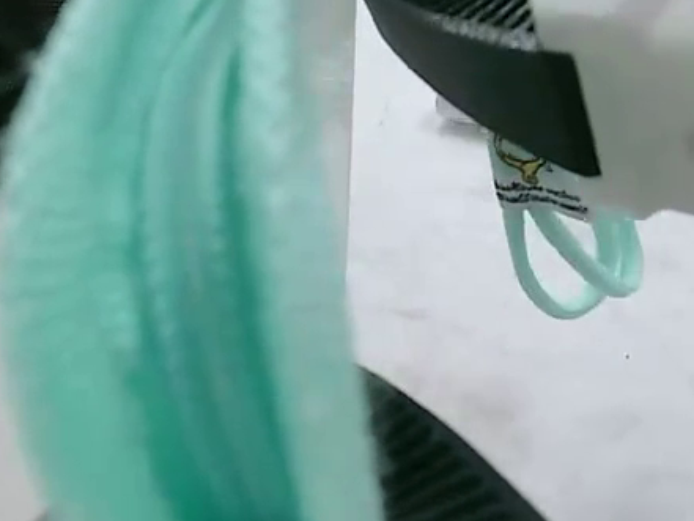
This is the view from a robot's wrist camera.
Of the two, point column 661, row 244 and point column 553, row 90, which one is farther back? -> Point column 661, row 244.
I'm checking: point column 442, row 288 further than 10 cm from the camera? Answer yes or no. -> Yes.
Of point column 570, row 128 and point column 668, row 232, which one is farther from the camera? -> Point column 668, row 232.
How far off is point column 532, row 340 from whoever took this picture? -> 25.0 cm.
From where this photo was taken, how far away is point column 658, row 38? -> 7.7 cm.
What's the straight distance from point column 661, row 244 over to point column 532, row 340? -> 5.9 cm.
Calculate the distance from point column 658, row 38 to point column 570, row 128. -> 1.9 cm.
